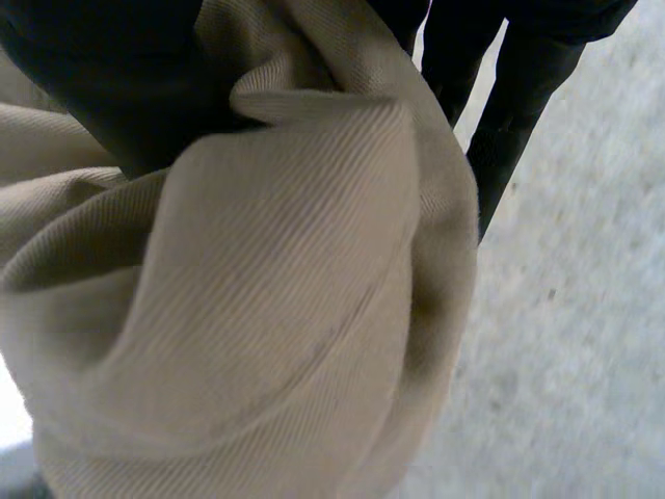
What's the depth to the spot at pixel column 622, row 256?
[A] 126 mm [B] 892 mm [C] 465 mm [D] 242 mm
C
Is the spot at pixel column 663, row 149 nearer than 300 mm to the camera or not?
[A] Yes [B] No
B
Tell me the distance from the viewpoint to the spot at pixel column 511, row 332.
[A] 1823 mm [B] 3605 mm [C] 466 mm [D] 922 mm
C
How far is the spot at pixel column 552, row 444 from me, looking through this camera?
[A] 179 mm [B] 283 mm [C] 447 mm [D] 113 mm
C
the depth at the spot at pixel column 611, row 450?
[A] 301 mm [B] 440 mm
B
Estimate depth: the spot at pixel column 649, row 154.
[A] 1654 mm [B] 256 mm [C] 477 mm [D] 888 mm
C
